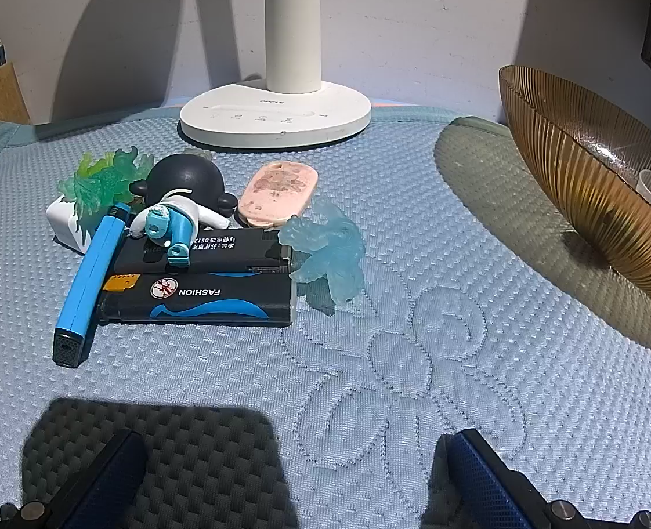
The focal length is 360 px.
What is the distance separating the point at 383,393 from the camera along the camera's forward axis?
116 millimetres

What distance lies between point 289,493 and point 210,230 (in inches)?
4.38

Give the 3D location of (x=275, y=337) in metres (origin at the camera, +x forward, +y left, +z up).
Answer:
(0.130, 0.019, -0.027)

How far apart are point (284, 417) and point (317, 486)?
0.026 metres

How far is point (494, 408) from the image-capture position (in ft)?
0.371

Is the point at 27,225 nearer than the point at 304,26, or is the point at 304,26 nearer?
the point at 27,225

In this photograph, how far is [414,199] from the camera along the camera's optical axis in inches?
8.01

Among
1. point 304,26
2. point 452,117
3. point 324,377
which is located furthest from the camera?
point 452,117

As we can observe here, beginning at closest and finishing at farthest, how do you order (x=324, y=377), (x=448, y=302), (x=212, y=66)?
(x=324, y=377) < (x=448, y=302) < (x=212, y=66)

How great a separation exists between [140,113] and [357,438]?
0.347 m

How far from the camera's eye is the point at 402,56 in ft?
1.084

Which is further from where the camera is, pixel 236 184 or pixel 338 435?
pixel 236 184

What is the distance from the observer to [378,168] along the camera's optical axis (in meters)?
0.227

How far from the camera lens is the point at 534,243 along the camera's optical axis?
0.611ft

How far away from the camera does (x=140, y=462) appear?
0.286 feet

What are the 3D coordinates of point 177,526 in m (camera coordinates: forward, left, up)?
(0.077, 0.043, -0.076)

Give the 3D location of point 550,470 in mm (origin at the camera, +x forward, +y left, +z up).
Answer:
(94, -84, -69)

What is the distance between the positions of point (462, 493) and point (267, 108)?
274 millimetres

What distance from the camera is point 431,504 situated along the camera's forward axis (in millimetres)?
88

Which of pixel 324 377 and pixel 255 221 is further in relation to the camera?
pixel 255 221

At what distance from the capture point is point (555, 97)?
0.861 feet

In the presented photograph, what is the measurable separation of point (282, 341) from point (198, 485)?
0.060 meters

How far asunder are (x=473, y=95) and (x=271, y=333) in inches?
14.32
